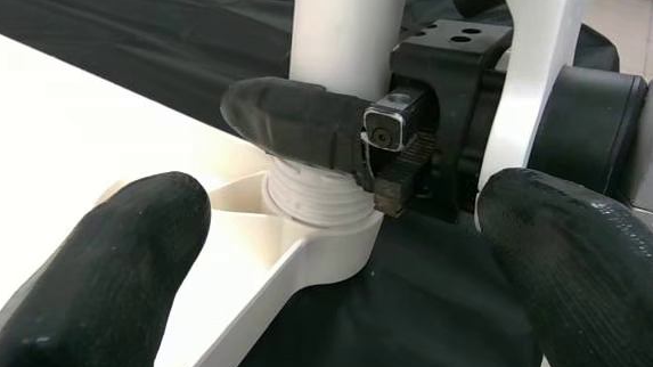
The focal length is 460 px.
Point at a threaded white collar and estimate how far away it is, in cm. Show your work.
Position in the image: (319, 206)
Edge pixels: (266, 184), (373, 211)
Apparent size = sqrt((373 - 266)^2 + (211 - 184)^2) = 110 px
Physical size ≈ 4.1 cm
Depth = focal length * physical size / apparent size = 460 * 4.1 / 110 = 17.1 cm
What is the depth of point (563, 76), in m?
0.12
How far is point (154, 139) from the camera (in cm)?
22.0
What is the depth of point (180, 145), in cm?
21.4
